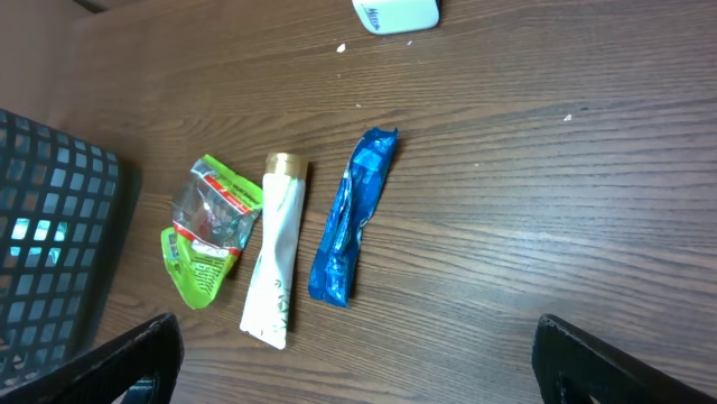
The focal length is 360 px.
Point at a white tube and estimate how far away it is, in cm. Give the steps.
Location: (264, 318)
Endpoints: (262, 339), (285, 154)
Size in pixels = sqrt((285 - 262)^2 + (339 - 154)^2) = 186 px
Physical size: about 20.8 cm
Distance from the camera = focal length * physical size / size in pixels = 360 * 20.8 / 186 = 40.3 cm
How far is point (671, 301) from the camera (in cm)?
26.8
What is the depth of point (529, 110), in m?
0.34
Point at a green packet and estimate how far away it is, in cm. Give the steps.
Location: (217, 203)
Endpoints: (173, 282), (237, 175)
Size in pixels = sqrt((237 - 173)^2 + (282 - 175)^2) = 125 px
Physical size: about 15.6 cm
Distance from the camera = focal length * physical size / size in pixels = 360 * 15.6 / 125 = 44.9 cm
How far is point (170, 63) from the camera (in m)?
0.62
